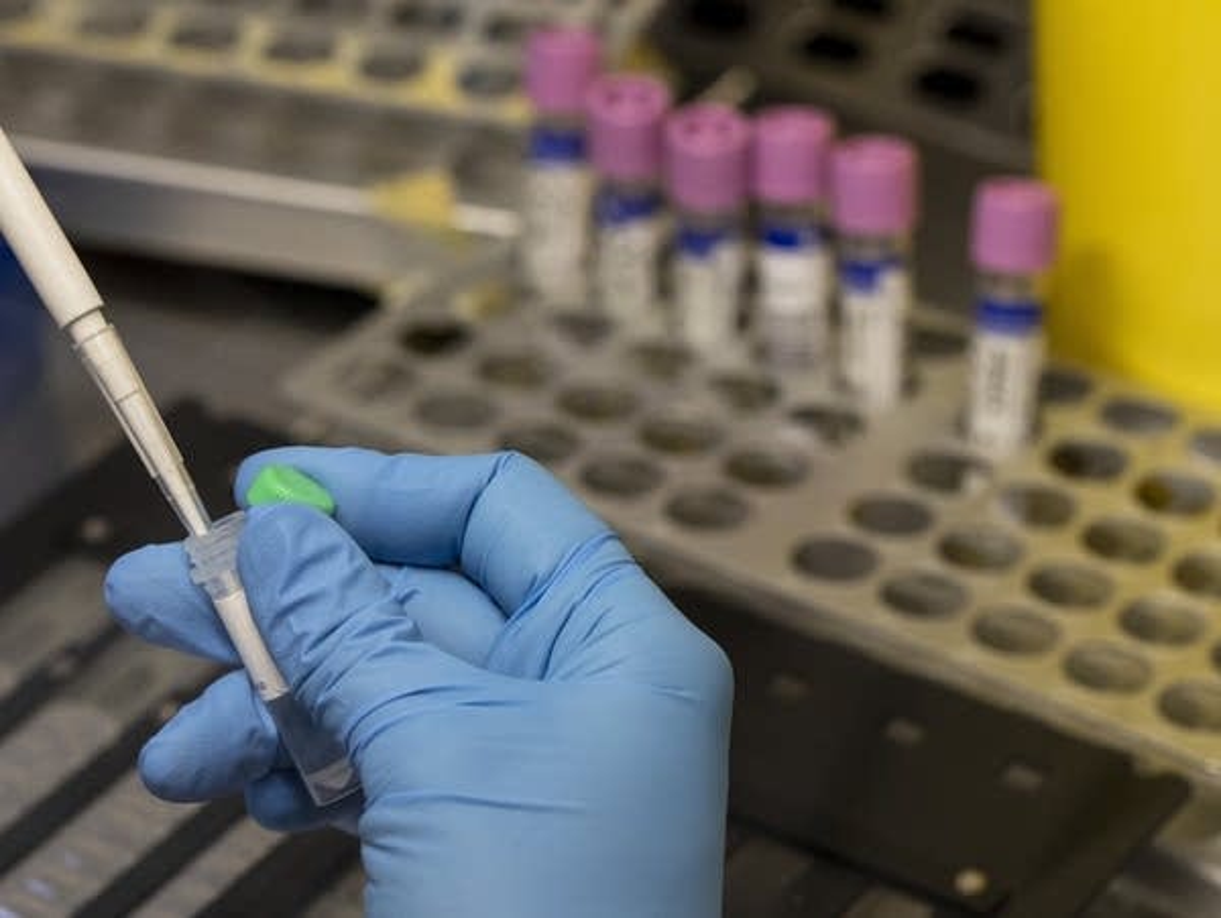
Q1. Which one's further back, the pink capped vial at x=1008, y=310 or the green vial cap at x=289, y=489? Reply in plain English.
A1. The pink capped vial is more distant.

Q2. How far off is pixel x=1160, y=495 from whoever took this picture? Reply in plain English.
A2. Maybe 68.9 cm.

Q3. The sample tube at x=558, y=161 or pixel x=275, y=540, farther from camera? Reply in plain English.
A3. The sample tube at x=558, y=161, by depth.

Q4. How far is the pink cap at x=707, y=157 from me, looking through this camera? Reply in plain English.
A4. 69.9 cm, roughly.

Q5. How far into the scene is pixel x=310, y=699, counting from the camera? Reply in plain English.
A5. The depth is 53.6 cm.

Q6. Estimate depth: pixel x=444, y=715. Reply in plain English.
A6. Approximately 52.4 cm.

